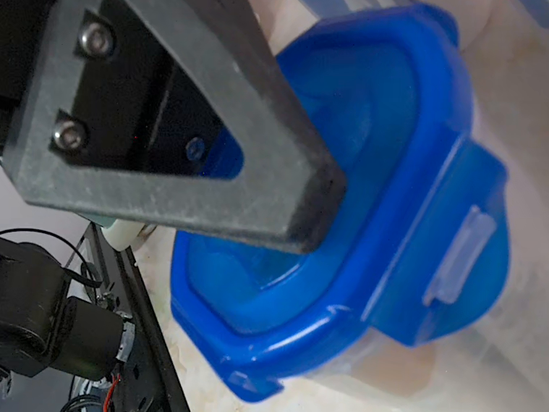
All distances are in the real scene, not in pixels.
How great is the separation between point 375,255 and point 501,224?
0.085 ft

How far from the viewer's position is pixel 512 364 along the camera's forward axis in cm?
12.5

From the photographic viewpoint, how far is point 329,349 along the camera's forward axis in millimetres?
91

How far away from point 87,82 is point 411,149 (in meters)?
0.074

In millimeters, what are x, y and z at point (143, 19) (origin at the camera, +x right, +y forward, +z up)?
(-28, 105, 36)

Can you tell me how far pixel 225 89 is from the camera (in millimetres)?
96

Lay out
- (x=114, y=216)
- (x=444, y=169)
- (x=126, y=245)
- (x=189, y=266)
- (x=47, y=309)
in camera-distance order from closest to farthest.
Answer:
(x=444, y=169) < (x=114, y=216) < (x=189, y=266) < (x=47, y=309) < (x=126, y=245)

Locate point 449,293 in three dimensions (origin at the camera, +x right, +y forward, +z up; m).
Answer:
(0.032, 0.092, -0.016)

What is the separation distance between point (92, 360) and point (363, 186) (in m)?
0.384

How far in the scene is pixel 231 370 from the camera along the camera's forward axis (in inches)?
4.04

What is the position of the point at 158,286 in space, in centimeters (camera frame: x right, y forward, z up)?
(-11.8, 47.6, -7.6)

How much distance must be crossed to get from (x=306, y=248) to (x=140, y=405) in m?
0.347

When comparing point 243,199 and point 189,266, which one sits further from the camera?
point 189,266

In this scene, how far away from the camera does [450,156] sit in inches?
3.48

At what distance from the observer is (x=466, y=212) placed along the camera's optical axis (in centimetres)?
9.0

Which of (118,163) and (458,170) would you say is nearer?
(458,170)

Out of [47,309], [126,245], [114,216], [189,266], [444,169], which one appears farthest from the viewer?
[126,245]

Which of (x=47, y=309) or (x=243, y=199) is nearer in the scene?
(x=243, y=199)

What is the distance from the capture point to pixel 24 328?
35.9 cm

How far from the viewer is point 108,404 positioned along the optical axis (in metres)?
0.393

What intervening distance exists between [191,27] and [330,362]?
0.221 ft

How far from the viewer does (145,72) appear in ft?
0.399
